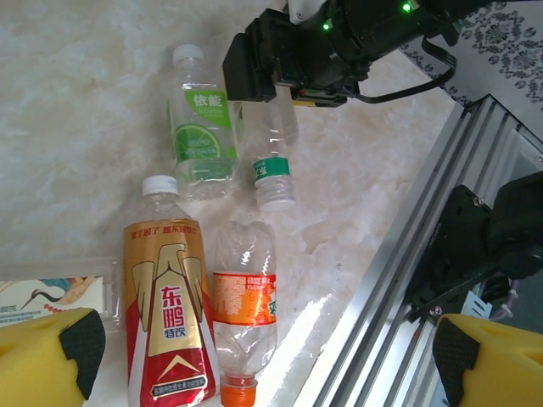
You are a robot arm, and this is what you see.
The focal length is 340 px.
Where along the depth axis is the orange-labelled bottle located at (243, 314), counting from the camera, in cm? 27.2 cm.
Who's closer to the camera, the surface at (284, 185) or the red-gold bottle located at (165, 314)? the red-gold bottle located at (165, 314)
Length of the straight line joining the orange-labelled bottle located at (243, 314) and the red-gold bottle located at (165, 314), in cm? That's roughly 6.4 cm.
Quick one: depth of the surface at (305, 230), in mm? The depth is 372 mm.
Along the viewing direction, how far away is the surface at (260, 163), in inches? It's about 13.1 in away.
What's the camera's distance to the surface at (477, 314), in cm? The surface at (477, 314) sits about 41.7 cm away.
